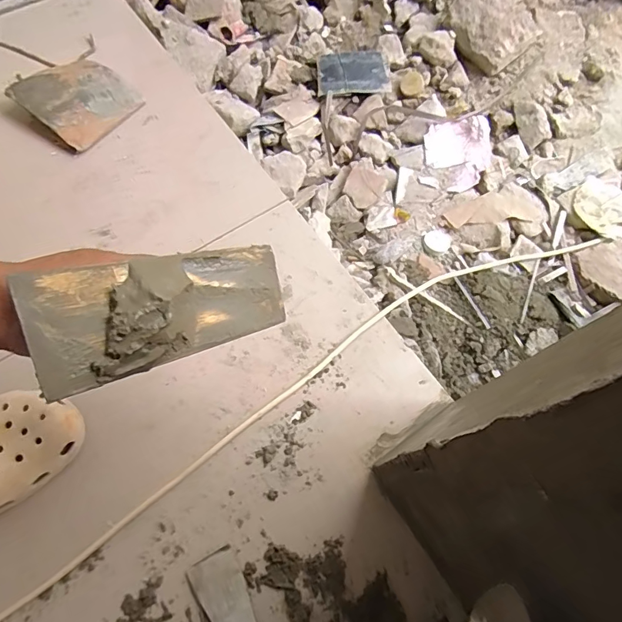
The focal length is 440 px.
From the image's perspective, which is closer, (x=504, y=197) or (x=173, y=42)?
(x=504, y=197)

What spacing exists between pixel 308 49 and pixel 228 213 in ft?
1.37

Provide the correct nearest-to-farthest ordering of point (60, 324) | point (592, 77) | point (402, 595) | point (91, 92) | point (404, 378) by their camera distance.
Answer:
point (60, 324), point (402, 595), point (404, 378), point (91, 92), point (592, 77)

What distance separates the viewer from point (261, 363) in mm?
542

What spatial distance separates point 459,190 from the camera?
0.73 meters

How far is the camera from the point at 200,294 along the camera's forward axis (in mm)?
331

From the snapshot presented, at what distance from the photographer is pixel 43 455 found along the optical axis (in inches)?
18.06

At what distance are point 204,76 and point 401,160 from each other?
1.259 feet

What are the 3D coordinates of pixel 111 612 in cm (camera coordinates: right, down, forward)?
(-19.7, 29.9, 43.7)

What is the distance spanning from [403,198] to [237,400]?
42.6cm

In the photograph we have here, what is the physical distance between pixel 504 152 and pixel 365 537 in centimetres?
63.4

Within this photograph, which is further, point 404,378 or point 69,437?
point 404,378

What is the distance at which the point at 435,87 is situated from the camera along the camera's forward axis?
0.78 m

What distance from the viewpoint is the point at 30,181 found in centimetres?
64.4

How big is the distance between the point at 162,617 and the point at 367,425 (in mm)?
283

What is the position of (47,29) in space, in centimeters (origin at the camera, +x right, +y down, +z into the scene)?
(-44.6, -47.8, 77.1)

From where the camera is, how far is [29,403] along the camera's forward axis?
0.47 meters

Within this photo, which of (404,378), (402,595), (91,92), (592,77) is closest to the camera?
(402,595)

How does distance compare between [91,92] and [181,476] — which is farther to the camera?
[91,92]

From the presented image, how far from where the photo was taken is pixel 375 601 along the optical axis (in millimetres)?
446

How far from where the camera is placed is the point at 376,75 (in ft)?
2.53

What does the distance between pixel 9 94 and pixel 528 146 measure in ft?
2.67

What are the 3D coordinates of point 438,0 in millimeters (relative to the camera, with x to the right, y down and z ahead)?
(235, -572, 821)
